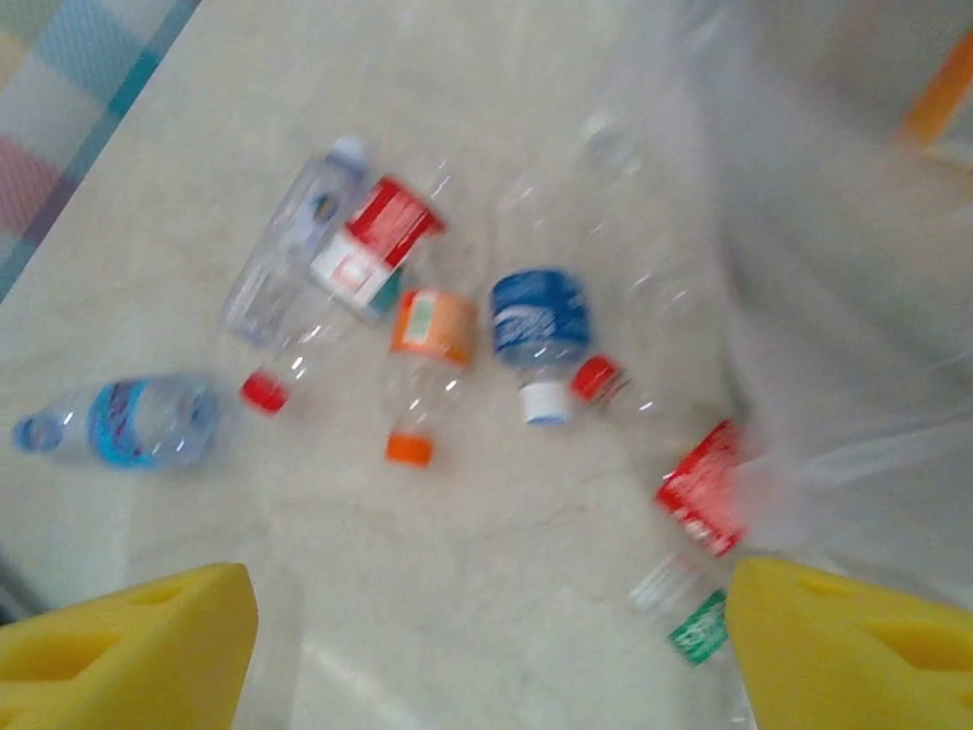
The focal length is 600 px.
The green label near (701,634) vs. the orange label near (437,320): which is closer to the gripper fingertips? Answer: The green label
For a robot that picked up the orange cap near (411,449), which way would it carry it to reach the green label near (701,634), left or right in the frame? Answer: Right
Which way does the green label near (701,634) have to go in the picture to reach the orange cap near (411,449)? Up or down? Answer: Up
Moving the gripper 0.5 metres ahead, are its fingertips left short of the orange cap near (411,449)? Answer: No
